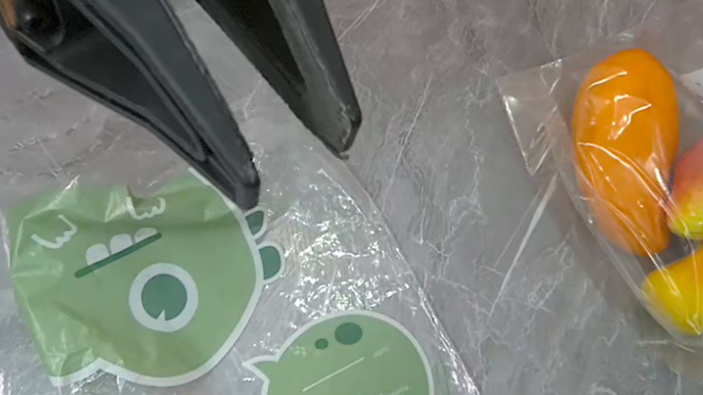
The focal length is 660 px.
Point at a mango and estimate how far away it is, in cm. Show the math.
Location: (627, 119)
Opposite edges: (616, 243), (632, 49)
Span in the image = √((632 − 616)² + (243 − 49)²) = 195 px
Actual span ≈ 14.4 cm
Distance from the camera = focal length × actual span ÷ span in the image = 660 × 14.4 ÷ 195 = 48.7 cm
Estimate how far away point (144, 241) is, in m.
0.470
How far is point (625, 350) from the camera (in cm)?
46.7
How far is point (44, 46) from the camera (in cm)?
15.4
